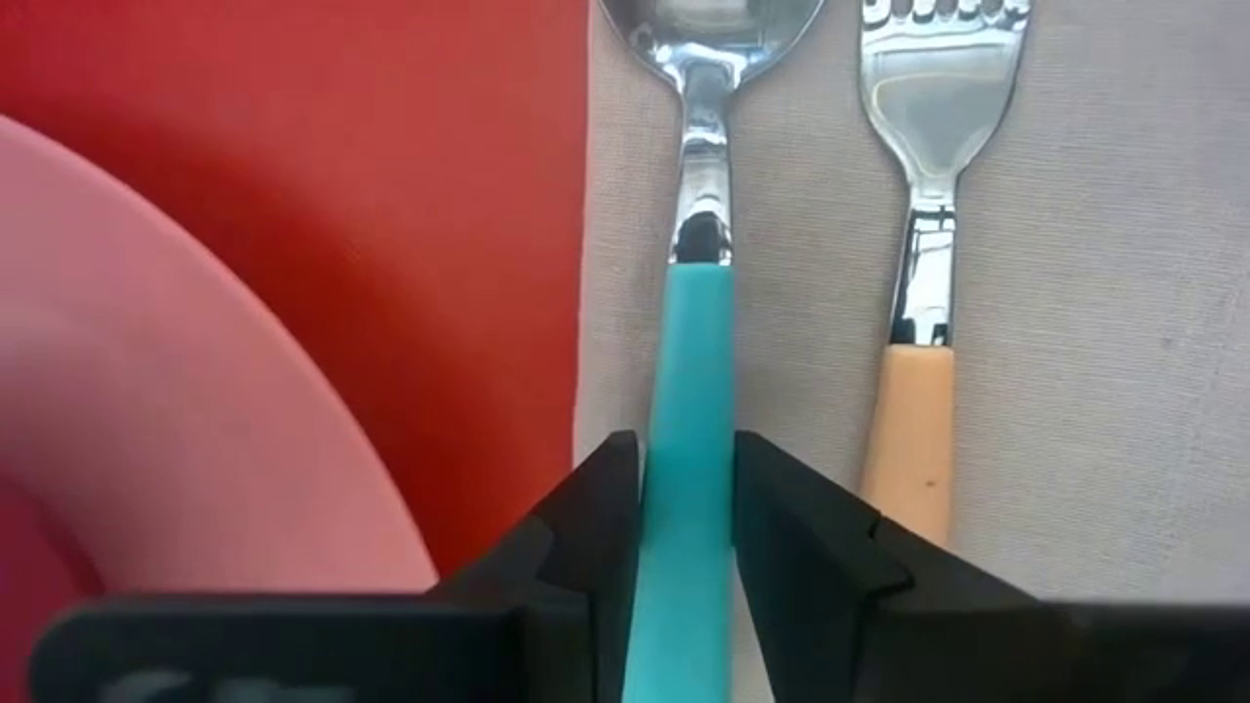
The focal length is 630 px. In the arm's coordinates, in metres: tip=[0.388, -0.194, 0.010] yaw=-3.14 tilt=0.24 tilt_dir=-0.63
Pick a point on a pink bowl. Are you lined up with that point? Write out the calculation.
Pink bowl: pixel (184, 442)
Going straight down, the gripper lands at: (684, 455)
Offset right in the image ~ -0.098 m
Offset up in the image ~ -0.003 m
Image right, in the arm's axes = (cos(yaw), sin(yaw)) = (cos(-3.14), sin(-3.14)) = (-1.000, -0.002)
Image up, in the arm's axes = (-sin(yaw), cos(yaw)) = (0.002, -1.000)
Move = offset right * image right + offset up * image up = -0.098 * (-1.000, -0.002) + (-0.003) * (0.002, -1.000) = (0.098, 0.003) m
New position = tip + move = (0.388, -0.194) + (0.098, 0.003) = (0.486, -0.191) m
Distance to move = sqrt(0.098**2 + 0.003**2) = 0.098 m
Lined up (within 0.02 m)? 0.098 >= 0.02, so no
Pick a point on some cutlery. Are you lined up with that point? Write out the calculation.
Cutlery: pixel (940, 55)
Going straight down, the gripper lands at: (684, 455)
Offset right in the image ~ 0.034 m
Offset up in the image ~ 0.064 m
Image right, in the arm's axes = (cos(yaw), sin(yaw)) = (cos(-3.14), sin(-3.14)) = (-1.000, -0.002)
Image up, in the arm's axes = (-sin(yaw), cos(yaw)) = (0.002, -1.000)
Move = offset right * image right + offset up * image up = 0.034 * (-1.000, -0.002) + 0.064 * (0.002, -1.000) = (-0.034, -0.064) m
New position = tip + move = (0.388, -0.194) + (-0.034, -0.064) = (0.354, -0.258) m
Distance to move = sqrt((-0.034)**2 + (-0.064)**2) = 0.072 m
Lined up (within 0.02 m)? 0.072 >= 0.02, so no
